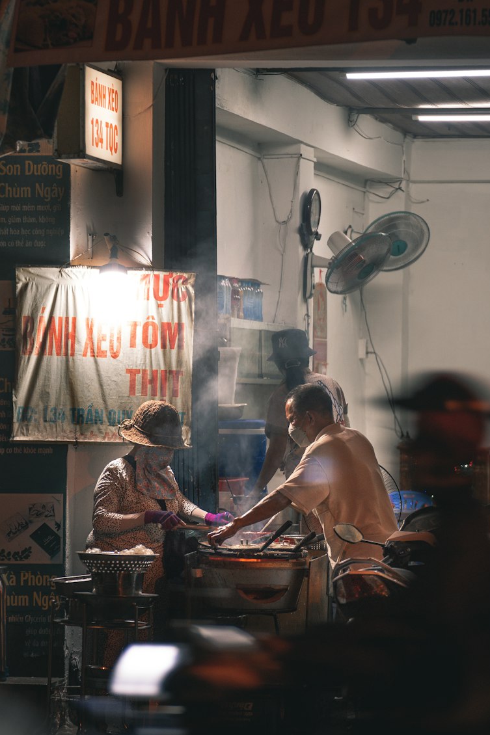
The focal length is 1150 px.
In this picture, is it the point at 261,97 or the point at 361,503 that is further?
the point at 261,97

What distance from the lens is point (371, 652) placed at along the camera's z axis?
354 centimetres

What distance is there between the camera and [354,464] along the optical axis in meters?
6.07

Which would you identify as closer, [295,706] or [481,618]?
[481,618]

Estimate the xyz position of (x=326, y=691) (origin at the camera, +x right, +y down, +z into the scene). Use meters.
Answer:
(0.36, 1.45, 5.10)

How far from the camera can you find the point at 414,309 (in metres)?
14.1

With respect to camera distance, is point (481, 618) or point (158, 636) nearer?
point (481, 618)

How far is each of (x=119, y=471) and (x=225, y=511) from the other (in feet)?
3.29

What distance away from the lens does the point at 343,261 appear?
9609 mm

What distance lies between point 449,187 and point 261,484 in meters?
6.90

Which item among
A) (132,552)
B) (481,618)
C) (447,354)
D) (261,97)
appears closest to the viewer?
(481,618)

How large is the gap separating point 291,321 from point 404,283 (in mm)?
3628

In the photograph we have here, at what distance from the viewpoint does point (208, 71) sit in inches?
304

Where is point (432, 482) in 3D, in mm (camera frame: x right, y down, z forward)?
(605, 373, 3712)

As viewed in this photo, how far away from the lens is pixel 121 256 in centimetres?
754

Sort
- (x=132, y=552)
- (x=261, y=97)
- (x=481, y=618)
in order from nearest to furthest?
(x=481, y=618) → (x=132, y=552) → (x=261, y=97)

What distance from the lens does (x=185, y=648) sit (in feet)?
11.6

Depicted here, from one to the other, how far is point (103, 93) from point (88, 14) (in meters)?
1.98

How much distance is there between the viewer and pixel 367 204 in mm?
13751

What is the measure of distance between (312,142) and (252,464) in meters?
3.62

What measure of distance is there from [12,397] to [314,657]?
414 cm

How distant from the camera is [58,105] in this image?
6081mm

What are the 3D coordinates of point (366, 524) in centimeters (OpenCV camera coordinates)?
(64, 83, 604)
